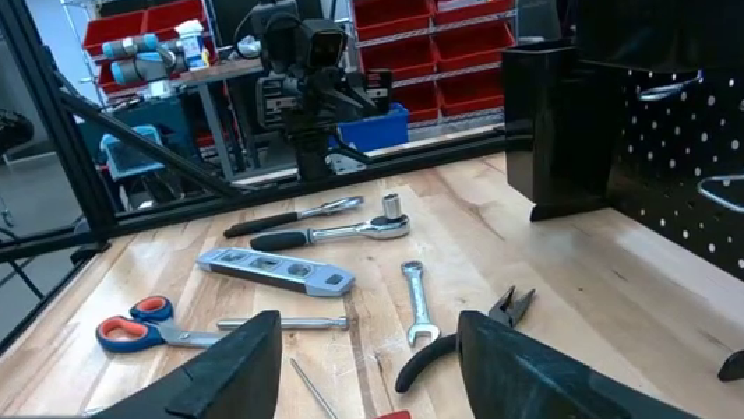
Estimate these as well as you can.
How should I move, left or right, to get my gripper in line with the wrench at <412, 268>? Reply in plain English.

Confirmed: right.

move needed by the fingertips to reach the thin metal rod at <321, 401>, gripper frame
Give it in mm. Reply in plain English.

I'd say 16 millimeters left, 155 millimeters down and 162 millimeters forward.

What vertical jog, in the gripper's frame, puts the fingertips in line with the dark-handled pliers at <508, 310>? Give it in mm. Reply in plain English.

For the arm to point straight at the dark-handled pliers at <508, 310>, its up/down shift in the gripper's own frame is 114 millimeters down.

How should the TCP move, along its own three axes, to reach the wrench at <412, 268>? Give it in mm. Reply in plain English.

The TCP reaches the wrench at <412, 268> after a tool-frame translation of 71 millimeters right, 118 millimeters down and 312 millimeters forward.

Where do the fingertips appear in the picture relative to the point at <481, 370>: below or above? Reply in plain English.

The fingertips appear above the point at <481, 370> in the picture.

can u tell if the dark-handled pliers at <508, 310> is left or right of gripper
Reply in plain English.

Looks like right.

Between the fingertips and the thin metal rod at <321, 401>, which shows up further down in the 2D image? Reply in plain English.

The thin metal rod at <321, 401> is further down in the 2D image.

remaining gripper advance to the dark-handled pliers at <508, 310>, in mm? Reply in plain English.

It's 219 millimeters.

